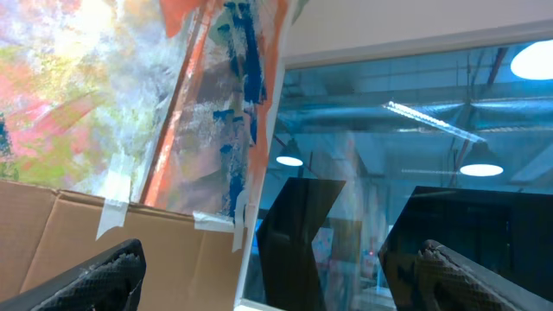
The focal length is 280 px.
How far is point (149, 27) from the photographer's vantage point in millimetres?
598

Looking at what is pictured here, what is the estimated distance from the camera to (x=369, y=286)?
792mm

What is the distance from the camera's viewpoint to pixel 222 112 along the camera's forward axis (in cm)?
82.4

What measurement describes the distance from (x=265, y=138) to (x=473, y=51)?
0.81 meters

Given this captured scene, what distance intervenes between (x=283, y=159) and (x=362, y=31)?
1.923ft

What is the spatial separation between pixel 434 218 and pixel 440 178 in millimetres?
151

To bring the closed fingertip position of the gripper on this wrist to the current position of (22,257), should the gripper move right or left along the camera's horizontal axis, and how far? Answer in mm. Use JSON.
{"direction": "left", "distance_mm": 374}

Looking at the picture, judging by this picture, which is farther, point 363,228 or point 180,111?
point 363,228

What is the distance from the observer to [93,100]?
50.1 centimetres

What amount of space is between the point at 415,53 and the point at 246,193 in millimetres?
797

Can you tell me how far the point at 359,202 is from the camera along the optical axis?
899mm

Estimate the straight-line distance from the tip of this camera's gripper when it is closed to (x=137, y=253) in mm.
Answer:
47

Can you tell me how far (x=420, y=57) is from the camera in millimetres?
1072

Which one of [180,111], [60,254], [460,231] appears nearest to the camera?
[60,254]

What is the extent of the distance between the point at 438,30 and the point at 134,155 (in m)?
1.04

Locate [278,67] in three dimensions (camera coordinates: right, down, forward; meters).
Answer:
(0.000, -0.357, 1.139)

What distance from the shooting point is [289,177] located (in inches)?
41.61

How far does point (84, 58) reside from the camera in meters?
0.48

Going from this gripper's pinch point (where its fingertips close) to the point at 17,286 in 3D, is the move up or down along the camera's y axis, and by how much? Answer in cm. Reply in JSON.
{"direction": "down", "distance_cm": 15.6}

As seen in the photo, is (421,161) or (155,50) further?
(421,161)

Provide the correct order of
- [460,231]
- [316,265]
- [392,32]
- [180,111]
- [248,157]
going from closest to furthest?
[180,111], [460,231], [316,265], [248,157], [392,32]

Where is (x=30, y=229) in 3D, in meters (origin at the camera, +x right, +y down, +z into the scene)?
(-0.372, 0.110, 0.416)

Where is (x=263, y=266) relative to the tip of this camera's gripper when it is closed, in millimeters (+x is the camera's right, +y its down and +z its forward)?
(-49, 338, 845)

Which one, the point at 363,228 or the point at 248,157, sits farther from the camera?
the point at 248,157

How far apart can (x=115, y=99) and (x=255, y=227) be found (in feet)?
2.06

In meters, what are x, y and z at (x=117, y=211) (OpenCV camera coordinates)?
(-0.312, 0.107, 0.538)

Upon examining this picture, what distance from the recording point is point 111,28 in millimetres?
524
